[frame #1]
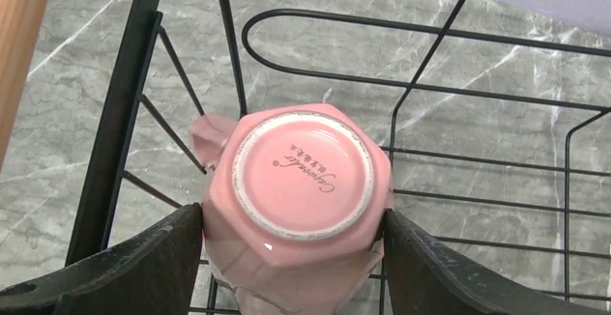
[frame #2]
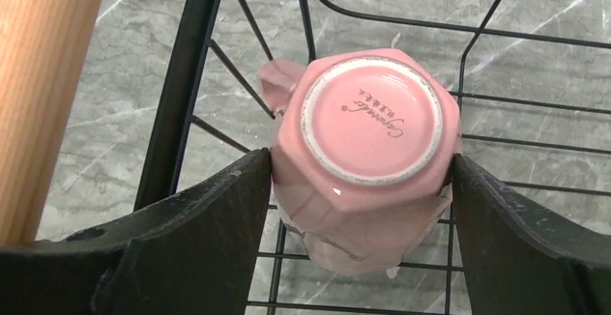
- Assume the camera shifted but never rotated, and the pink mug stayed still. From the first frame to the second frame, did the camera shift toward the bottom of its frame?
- yes
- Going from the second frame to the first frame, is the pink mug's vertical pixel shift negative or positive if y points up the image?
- negative
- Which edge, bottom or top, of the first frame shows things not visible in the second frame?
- top
